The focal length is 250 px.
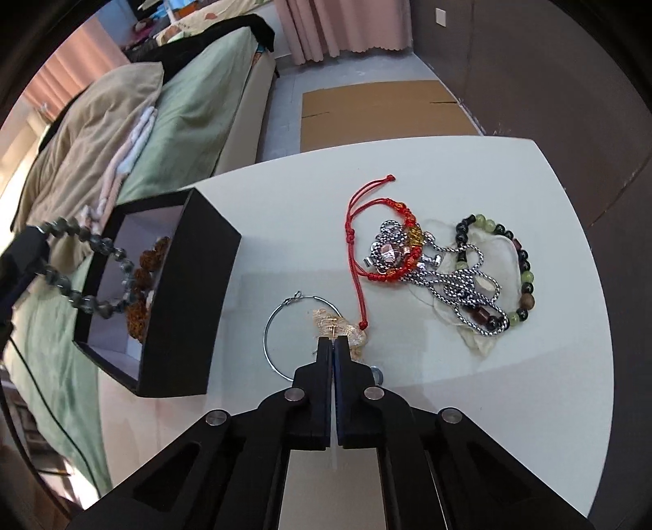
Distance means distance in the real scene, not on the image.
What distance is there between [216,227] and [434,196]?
14.1 centimetres

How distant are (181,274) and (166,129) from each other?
39.2 cm

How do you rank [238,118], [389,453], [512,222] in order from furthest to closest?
[238,118] > [512,222] > [389,453]

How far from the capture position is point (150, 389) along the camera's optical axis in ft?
0.305

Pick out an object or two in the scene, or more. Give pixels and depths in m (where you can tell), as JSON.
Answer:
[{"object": "silver chain", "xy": [469, 285]}, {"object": "small metal ring", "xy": [377, 373]}, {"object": "green bracelet", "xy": [82, 261]}, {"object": "thin silver hoop", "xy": [281, 310]}, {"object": "white table", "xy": [448, 163], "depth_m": 0.155}, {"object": "red cord bracelet", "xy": [391, 261]}]

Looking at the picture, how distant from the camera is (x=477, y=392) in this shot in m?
0.108

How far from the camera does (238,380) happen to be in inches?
5.39

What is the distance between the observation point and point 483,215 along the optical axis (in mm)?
132

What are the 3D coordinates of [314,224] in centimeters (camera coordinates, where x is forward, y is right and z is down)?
(16.1, -1.0, -3.7)

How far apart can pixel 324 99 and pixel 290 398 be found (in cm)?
117.8

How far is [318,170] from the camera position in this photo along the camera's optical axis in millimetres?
176

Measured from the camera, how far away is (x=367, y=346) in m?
0.130

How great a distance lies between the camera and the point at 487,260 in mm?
123

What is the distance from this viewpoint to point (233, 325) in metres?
0.150

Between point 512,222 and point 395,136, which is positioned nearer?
point 512,222

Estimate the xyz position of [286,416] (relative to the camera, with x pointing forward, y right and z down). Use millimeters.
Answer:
(68, -13, 41)

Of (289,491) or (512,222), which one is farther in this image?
(512,222)

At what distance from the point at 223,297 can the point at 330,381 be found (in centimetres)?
10.1
